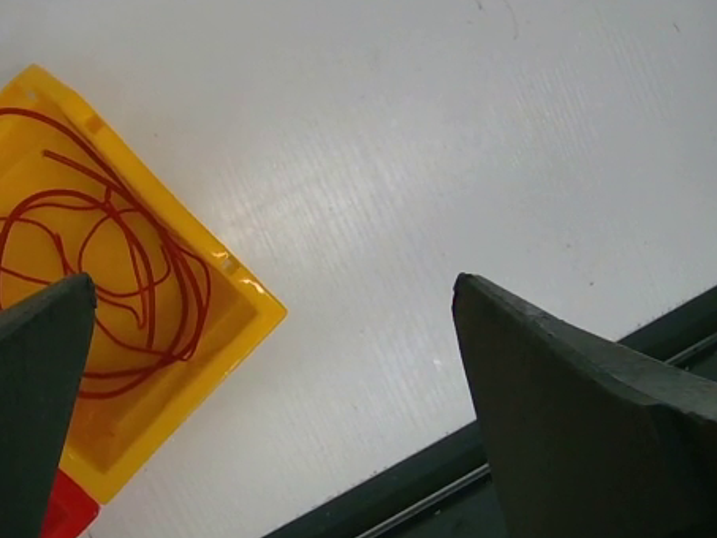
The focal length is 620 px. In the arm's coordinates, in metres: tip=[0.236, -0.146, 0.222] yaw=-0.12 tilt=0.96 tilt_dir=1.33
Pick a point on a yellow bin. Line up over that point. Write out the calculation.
Yellow bin: pixel (2, 166)
Where the gripper would land: (224, 276)
Gap right in the picture: about -0.114 m
Gap up in the picture: about 0.058 m
Picture right, in the arm's axes = (cos(yaw), sin(yaw)) = (cos(-0.12), sin(-0.12)) = (0.993, -0.120)
Picture up, in the arm's axes = (-sin(yaw), cos(yaw)) = (0.120, 0.993)
Move = gap right * picture right + gap up * picture up = -0.114 * (0.993, -0.120) + 0.058 * (0.120, 0.993) = (-0.106, 0.071) m
Goal = tip + move = (0.236, -0.146) + (-0.106, 0.071) = (0.130, -0.075) m
Length of the move = sqrt((-0.106)^2 + 0.071^2) = 0.128 m
Already lined up (within 0.02 m)? 0.128 >= 0.02, so no
